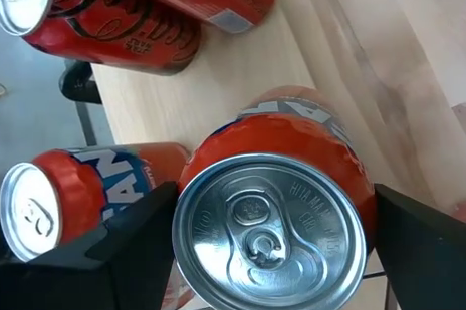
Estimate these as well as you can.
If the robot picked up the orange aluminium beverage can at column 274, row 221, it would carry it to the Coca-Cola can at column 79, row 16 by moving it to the left in the frame.
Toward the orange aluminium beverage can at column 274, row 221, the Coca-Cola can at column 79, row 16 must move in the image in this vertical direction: down.
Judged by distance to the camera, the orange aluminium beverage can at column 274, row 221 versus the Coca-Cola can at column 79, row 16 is closer.
